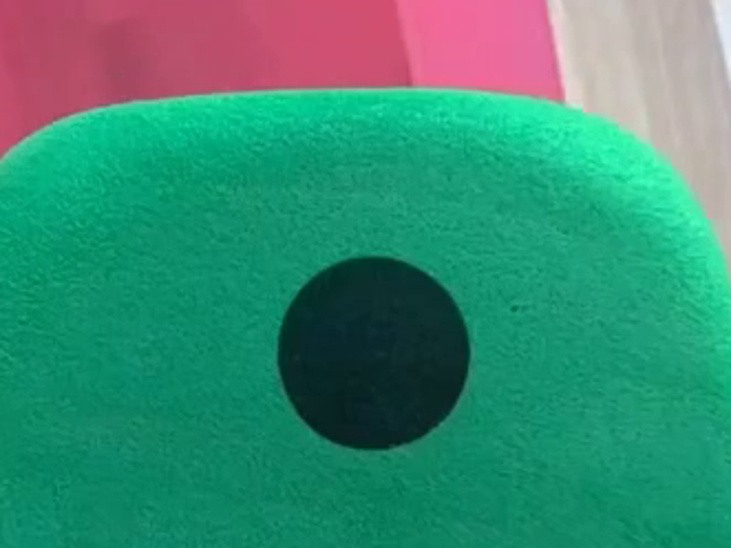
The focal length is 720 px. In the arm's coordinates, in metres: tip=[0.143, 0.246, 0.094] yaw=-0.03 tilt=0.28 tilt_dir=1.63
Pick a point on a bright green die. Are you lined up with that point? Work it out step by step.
Bright green die: pixel (345, 423)
Going straight down, the gripper lands at: (331, 453)
Error right in the picture ≈ -0.002 m
Error up in the picture ≈ 0.014 m
Picture right, in the arm's axes = (cos(yaw), sin(yaw)) = (cos(-0.03), sin(-0.03)) = (1.000, -0.030)
Picture up, in the arm's axes = (-sin(yaw), cos(yaw)) = (0.030, 1.000)
Move = error right × picture right + error up × picture up = -0.002 × (1.000, -0.030) + 0.014 × (0.030, 1.000) = (-0.002, 0.014) m
Goal = tip + move = (0.143, 0.246) + (-0.002, 0.014) = (0.141, 0.260) m
Distance to move = √((-0.002)² + 0.014²) = 0.014 m
Lined up (within 0.02 m)? 0.014 < 0.02, so yes
